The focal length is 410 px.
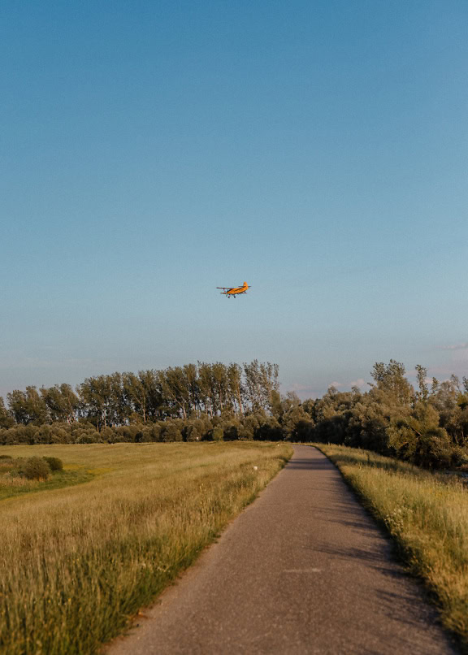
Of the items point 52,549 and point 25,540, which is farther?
point 25,540

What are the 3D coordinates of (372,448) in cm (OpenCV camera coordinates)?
(2093, 1835, 6134)

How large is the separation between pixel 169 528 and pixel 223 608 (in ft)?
11.6

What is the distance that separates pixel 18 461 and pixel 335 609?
5672 cm

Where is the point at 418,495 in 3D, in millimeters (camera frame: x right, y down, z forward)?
(5150, 4675, 11312)

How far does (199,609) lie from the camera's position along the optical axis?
17.3ft

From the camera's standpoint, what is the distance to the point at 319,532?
29.6ft

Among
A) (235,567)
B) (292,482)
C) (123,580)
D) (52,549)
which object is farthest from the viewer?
(292,482)

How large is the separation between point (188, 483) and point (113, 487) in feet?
29.8

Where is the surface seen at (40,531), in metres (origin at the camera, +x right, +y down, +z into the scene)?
(-6.10, 6.41, 12.78)

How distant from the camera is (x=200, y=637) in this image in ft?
15.0

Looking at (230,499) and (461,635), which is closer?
(461,635)

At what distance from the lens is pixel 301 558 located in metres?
7.21

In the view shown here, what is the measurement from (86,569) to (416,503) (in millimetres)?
7909

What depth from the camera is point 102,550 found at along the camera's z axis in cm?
755

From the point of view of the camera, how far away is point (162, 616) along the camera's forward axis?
513 cm

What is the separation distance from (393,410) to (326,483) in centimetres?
4592

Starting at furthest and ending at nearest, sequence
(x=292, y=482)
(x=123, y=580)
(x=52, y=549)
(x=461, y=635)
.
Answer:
(x=292, y=482) > (x=52, y=549) > (x=123, y=580) > (x=461, y=635)

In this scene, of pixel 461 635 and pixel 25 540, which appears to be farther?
pixel 25 540

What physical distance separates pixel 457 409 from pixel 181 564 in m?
48.5

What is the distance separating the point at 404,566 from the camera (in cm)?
663

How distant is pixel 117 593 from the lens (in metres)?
5.36

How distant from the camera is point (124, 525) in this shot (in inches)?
375
